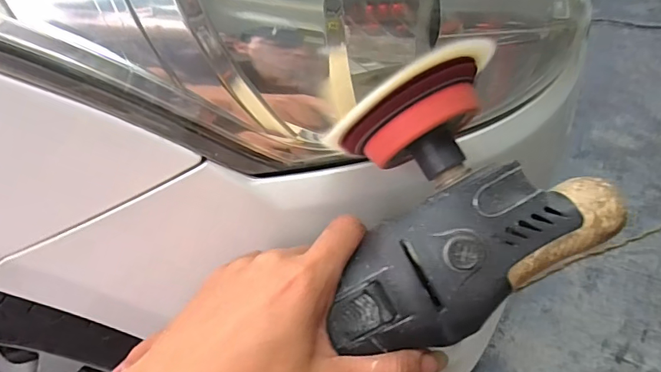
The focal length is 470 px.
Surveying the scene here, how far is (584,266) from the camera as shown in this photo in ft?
3.29

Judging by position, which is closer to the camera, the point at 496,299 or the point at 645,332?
the point at 496,299

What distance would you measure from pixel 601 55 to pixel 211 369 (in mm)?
1734

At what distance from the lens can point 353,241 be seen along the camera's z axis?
0.854 ft

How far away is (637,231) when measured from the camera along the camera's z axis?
105.7cm

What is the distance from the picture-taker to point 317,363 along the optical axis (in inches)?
9.00

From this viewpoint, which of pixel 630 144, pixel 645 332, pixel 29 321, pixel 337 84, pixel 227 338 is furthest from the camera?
pixel 630 144

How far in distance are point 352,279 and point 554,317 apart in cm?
84.0

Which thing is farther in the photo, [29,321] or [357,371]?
[29,321]

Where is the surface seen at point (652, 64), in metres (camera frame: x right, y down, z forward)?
(1.012, -0.382, 1.482)

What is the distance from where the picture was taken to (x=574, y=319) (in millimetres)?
934

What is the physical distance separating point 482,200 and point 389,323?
0.08m

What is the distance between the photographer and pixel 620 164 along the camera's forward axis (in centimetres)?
120.8

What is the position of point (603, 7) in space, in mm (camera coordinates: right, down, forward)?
(1013, -661, 1743)

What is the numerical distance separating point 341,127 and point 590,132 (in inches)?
49.76

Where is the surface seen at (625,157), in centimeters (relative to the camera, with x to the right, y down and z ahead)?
(76.7, -7.5, 122.6)

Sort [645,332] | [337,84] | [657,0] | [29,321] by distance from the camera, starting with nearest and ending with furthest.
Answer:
[337,84] → [29,321] → [645,332] → [657,0]

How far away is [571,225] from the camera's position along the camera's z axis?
230 millimetres

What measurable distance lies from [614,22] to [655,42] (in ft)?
0.59

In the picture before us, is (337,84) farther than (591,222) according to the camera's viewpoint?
Yes

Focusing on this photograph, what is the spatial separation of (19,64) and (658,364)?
3.433ft

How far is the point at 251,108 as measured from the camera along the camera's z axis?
294 mm

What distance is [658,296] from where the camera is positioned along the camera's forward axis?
3.110 ft
